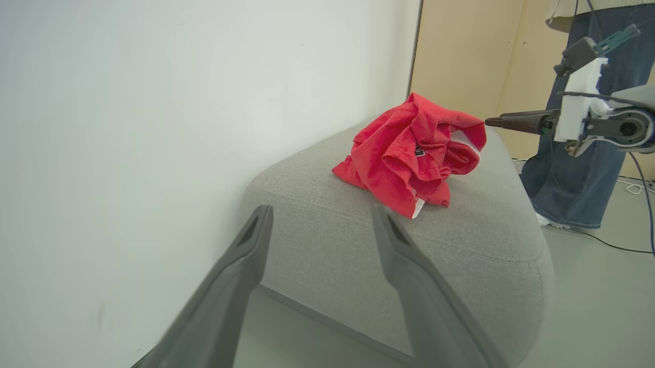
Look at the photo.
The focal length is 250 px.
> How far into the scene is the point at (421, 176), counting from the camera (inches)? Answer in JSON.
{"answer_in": 12.9}
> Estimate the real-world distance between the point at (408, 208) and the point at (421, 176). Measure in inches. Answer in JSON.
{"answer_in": 1.8}
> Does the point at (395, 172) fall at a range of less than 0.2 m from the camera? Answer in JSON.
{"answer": false}
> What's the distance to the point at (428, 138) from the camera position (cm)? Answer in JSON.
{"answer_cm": 32.6}
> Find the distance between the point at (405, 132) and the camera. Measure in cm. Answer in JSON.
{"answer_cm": 33.4}
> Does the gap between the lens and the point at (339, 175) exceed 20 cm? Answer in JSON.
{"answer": true}
